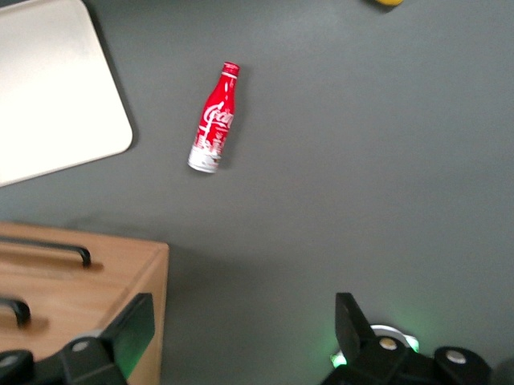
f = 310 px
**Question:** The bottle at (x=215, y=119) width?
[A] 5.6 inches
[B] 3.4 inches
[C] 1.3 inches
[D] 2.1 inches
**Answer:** [D]

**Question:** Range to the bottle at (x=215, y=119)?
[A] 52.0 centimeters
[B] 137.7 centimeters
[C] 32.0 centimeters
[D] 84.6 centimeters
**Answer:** [A]

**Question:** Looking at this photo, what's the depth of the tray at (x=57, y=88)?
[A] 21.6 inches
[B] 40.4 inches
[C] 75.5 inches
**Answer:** [A]

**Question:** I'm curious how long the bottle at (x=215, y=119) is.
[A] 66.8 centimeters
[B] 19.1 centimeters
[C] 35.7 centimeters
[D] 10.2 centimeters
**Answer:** [B]

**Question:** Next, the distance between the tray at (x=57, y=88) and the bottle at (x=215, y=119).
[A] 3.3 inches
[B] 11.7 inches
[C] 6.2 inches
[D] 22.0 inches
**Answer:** [B]

